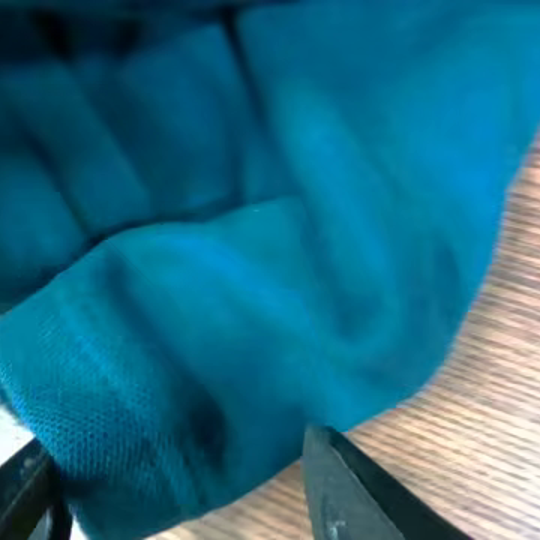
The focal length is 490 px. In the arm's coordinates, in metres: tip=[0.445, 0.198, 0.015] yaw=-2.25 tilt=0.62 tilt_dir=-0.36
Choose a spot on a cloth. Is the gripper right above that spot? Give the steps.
Cloth: at (201, 174)
Spot straight below the gripper: (198, 447)
Offset right in the image ≈ -0.005 m
Offset up in the image ≈ 0.064 m
Image right, in the arm's axes = (cos(yaw), sin(yaw)) = (cos(-2.25), sin(-2.25)) = (-0.628, -0.778)
Image up, in the arm's axes = (-sin(yaw), cos(yaw)) = (0.778, -0.628)
Move = offset right · image right + offset up · image up = -0.005 · (-0.628, -0.778) + 0.064 · (0.778, -0.628) = (0.053, -0.036) m
Goal = tip + move = (0.445, 0.198) + (0.053, -0.036) = (0.498, 0.162) m
Distance to move = √(0.053² + (-0.036)²) = 0.064 m
Lined up (within 0.02 m)? 0.064 ≥ 0.02, so no
